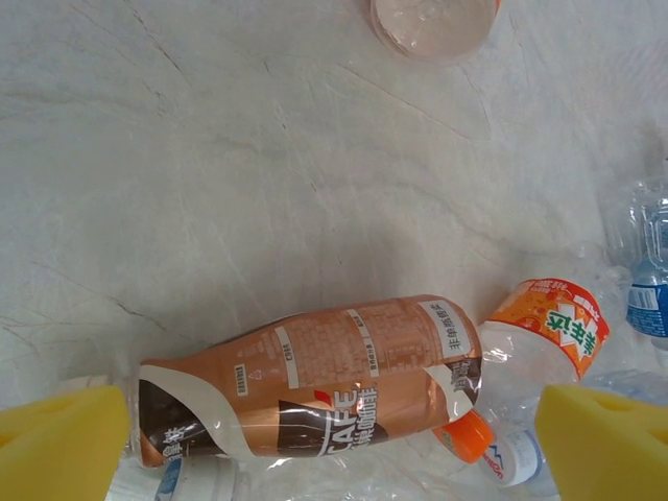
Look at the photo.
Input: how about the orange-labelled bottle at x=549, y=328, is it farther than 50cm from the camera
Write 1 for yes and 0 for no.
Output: 0
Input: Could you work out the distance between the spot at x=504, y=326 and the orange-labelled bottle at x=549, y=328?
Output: 2.3cm.
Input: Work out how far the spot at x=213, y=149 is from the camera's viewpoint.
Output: 17.8cm.
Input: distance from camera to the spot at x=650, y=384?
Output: 29.7cm.
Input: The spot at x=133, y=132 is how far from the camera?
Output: 16.2cm.
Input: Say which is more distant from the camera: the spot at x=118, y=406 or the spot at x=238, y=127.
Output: The spot at x=238, y=127.
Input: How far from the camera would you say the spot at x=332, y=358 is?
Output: 15.2cm.
